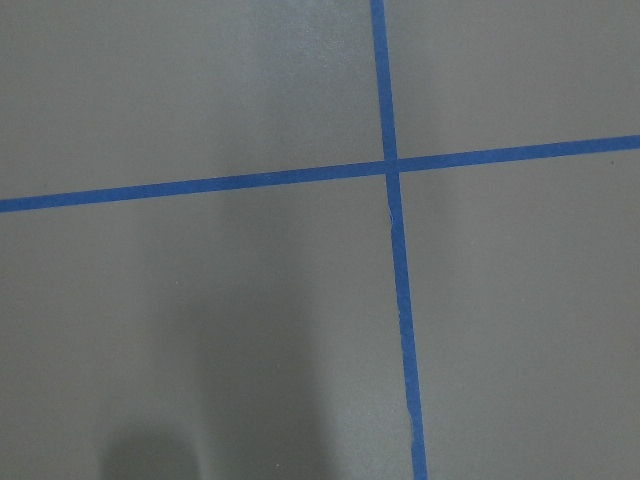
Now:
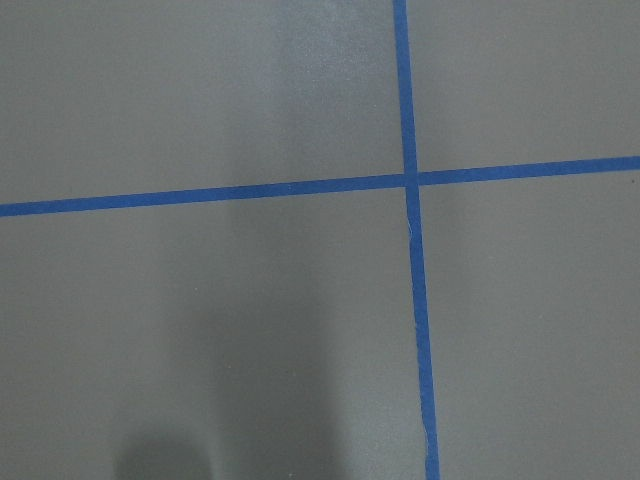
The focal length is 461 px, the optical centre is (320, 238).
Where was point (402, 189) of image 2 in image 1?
[382, 176]
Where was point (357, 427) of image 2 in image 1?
[343, 415]
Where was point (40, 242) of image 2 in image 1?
[16, 239]
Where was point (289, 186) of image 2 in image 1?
[269, 176]
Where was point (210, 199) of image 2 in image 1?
[189, 191]
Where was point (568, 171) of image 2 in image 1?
[547, 154]
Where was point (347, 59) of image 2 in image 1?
[324, 46]
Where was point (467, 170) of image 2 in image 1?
[447, 156]
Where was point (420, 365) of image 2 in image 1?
[404, 352]
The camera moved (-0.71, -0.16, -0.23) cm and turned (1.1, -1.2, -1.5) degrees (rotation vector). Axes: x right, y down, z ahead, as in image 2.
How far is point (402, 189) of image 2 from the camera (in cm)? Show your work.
In image 1: (382, 176)
Lens distortion: small
Without the rotation = (382, 176) rotated by (-1.1, 1.2, 1.5) degrees = (393, 187)
Shift in x = 393 - 402 = -9 px, too small to triangulate
Depth by eye ≈ 35.6 cm
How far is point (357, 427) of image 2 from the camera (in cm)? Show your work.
In image 1: (343, 415)
Lens distortion: small
Without the rotation = (343, 415) rotated by (-1.1, 1.2, 1.5) degrees = (348, 426)
Shift in x = 348 - 357 = -9 px, too small to triangulate
Depth by eye ≈ 34.8 cm
